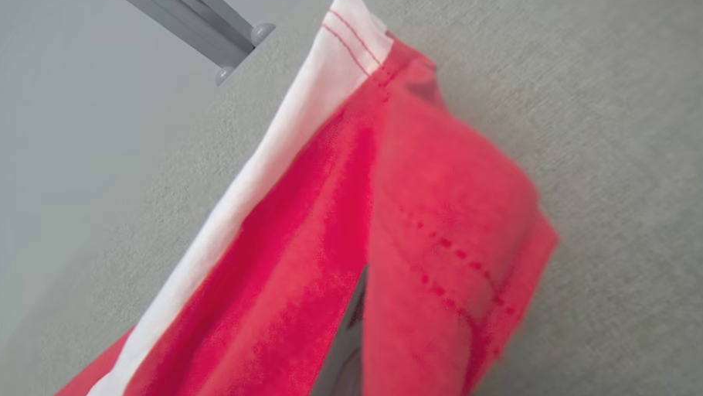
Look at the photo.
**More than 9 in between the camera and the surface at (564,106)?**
No

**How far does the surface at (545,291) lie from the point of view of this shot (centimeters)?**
About 9.7 cm

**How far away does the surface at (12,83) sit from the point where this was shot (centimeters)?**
About 46.1 cm

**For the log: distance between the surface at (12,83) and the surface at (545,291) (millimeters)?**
About 600 mm

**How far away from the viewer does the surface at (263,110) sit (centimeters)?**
About 21.8 cm

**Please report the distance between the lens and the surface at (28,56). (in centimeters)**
About 44.3 cm

